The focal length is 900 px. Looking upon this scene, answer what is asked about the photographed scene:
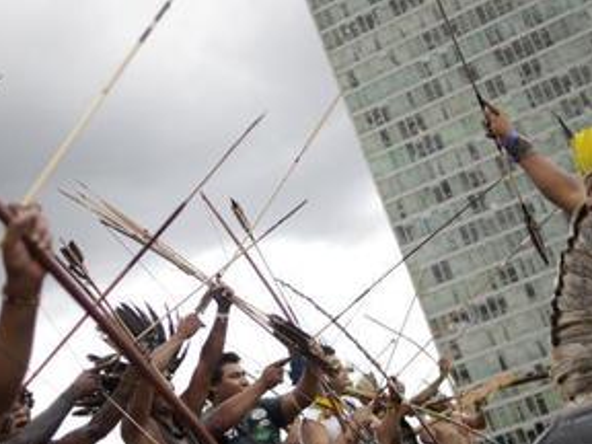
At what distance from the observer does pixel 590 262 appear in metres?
3.77

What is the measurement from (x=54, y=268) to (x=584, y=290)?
7.98 ft

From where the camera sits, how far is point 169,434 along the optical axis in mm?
4875

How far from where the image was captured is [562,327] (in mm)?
3945

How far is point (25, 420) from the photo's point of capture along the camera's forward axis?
16.5ft

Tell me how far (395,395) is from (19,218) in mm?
6192

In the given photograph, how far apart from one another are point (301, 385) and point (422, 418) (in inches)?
145

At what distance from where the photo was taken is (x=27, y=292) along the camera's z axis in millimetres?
2187

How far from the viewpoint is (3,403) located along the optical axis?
7.57 ft

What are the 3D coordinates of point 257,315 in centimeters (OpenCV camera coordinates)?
(-25, 60, 575)

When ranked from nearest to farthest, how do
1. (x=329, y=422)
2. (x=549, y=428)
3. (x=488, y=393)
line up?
(x=329, y=422) → (x=549, y=428) → (x=488, y=393)

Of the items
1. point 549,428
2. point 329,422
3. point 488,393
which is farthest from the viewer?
point 488,393

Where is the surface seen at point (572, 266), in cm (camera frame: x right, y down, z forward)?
(109, 18, 384)

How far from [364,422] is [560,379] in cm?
317

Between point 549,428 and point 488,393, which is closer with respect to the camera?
point 549,428

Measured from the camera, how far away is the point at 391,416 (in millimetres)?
7820

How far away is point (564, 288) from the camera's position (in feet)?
12.8

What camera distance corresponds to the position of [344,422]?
6.44m

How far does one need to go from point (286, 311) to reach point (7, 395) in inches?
163

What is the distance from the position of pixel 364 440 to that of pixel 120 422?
2.76 m

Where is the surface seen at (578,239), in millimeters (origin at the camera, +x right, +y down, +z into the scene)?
(1099, 72, 3776)

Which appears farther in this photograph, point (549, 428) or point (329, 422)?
point (549, 428)
